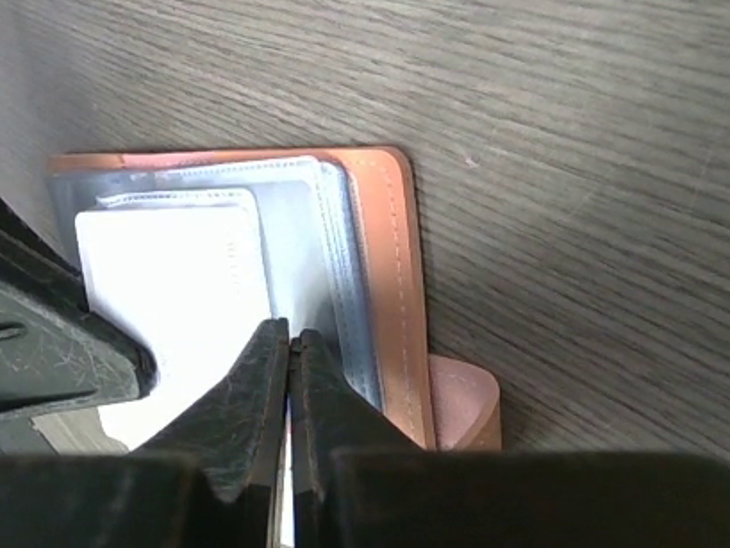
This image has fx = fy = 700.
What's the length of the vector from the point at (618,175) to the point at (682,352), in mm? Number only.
27

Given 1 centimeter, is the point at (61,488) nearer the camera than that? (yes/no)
no

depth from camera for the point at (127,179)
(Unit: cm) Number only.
18.9

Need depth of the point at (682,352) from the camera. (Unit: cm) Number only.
10.5

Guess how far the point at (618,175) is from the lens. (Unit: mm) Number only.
103

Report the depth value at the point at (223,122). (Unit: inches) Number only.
6.4

